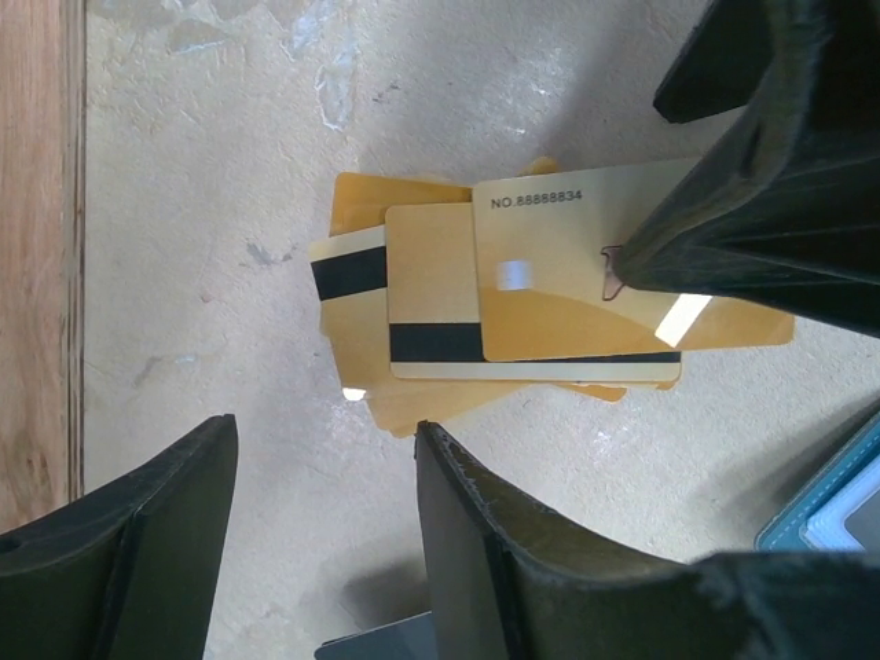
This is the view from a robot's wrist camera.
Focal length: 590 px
Sideways, where's the gold card @ (554,220) compared to the fingertips?
A: left by 2.5 in
B: right by 2.5 in
Answer: B: right by 2.5 in
Approach-axis distance from fingertips to the gold card @ (554,220), please.
A: 1.2 in
B: 2.2 in
C: 3.8 in
D: 6.8 in
Answer: B: 2.2 in
